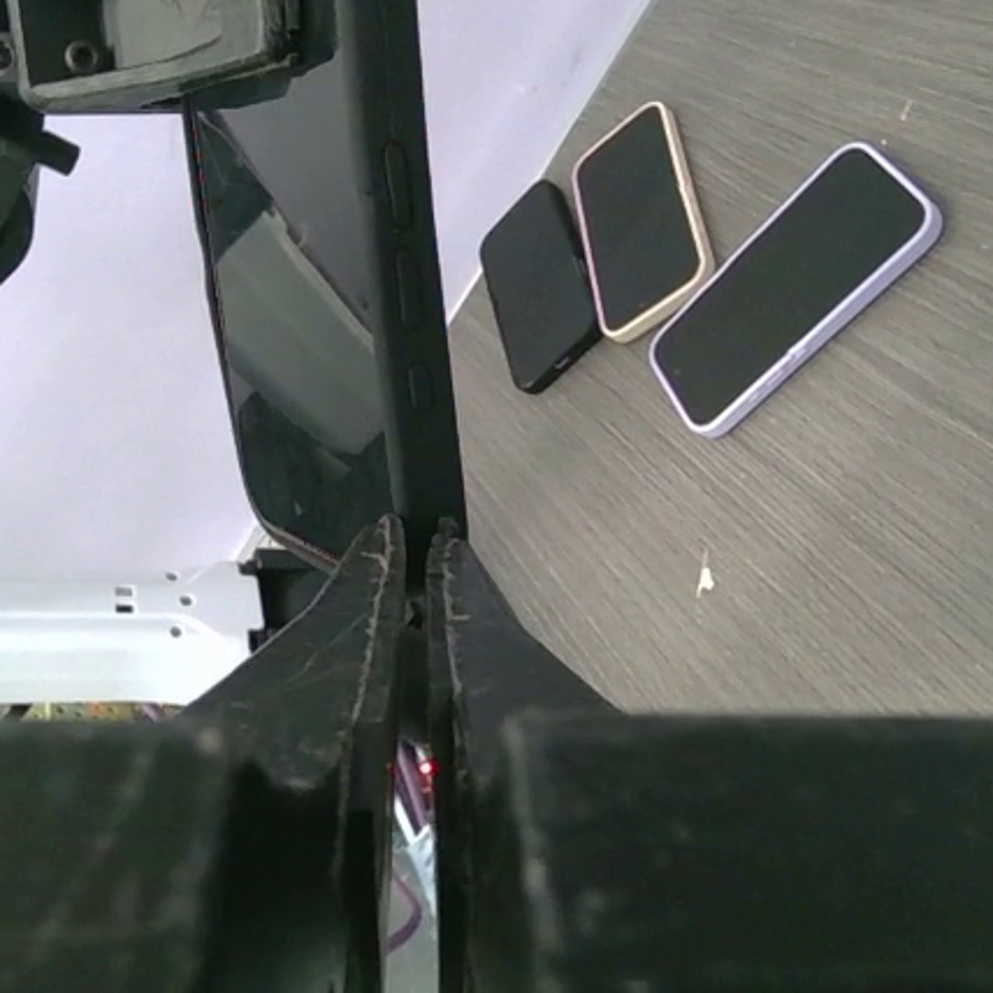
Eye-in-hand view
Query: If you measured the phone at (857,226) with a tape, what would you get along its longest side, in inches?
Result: 5.9 inches
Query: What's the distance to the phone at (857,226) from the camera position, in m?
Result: 0.467 meters
